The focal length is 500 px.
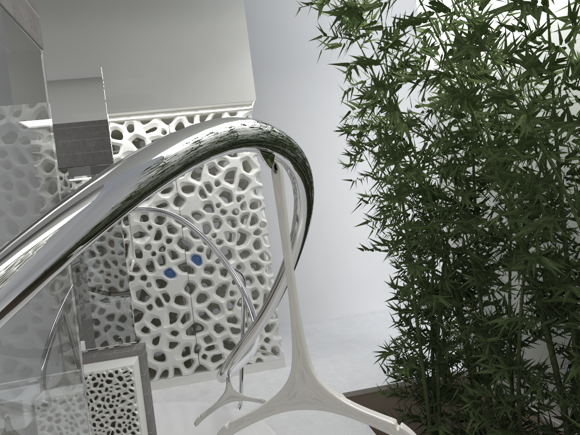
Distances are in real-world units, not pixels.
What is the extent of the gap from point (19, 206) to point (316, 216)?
7.03 metres

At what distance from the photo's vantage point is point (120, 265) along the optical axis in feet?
11.7

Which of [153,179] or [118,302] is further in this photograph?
[118,302]

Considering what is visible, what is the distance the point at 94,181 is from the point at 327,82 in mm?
8281

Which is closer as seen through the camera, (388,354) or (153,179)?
(153,179)

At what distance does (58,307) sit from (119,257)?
1.85m

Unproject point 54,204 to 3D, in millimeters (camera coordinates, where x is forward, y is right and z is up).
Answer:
(1871, -879, 50)

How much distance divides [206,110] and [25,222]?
4510mm

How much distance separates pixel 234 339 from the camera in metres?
5.92

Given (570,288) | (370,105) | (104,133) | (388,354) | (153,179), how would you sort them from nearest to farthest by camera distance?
1. (153,179)
2. (570,288)
3. (370,105)
4. (388,354)
5. (104,133)

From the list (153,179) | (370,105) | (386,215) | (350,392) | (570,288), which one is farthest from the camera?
(350,392)

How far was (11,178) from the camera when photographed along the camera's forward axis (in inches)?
58.3

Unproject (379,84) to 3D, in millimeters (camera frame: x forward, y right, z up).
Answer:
(2860, 508, 759)

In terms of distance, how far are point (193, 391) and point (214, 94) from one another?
3.28 meters

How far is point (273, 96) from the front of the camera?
27.4 feet

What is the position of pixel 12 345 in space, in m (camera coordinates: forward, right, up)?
(1.34, -0.74, -0.34)

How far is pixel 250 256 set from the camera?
5.98 m

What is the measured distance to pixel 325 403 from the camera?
38.3 inches

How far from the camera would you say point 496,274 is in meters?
3.16

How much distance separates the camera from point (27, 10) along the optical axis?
1841 millimetres

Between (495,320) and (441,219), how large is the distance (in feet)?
2.57

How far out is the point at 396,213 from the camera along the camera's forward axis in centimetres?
504
